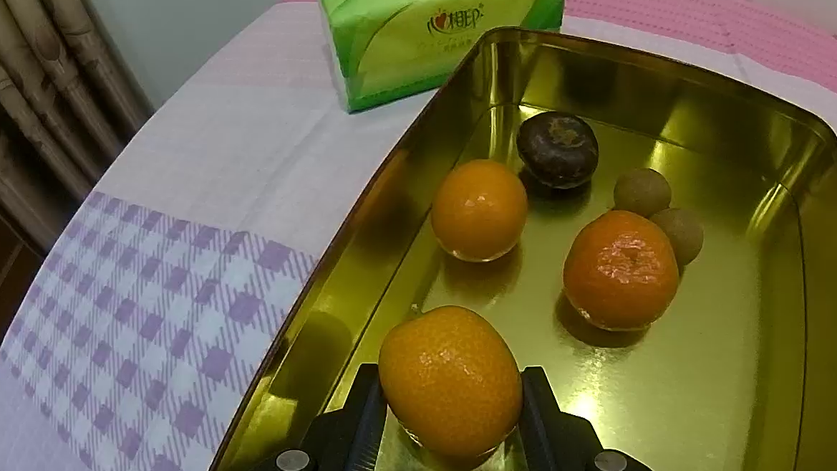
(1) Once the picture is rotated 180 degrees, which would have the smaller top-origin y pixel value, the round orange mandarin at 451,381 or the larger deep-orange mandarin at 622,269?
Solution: The round orange mandarin.
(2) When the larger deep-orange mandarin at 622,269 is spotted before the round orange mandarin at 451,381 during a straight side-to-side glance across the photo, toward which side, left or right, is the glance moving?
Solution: Left.
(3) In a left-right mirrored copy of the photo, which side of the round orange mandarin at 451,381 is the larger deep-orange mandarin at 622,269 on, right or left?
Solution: Left.
